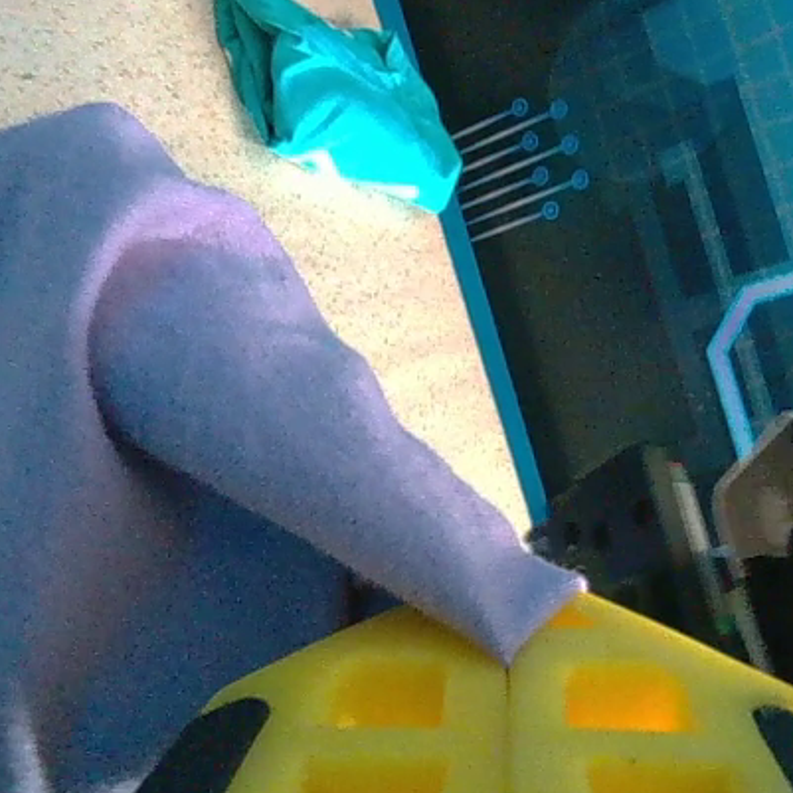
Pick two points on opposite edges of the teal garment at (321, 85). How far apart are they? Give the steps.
Actual span ≈ 23.3 cm
Edges: (216, 29), (459, 160)
Apparent span = √((459 - 216)² + (160 - 29)²) = 276 px
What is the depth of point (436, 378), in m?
0.676
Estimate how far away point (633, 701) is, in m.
0.072
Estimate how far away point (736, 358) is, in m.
0.710
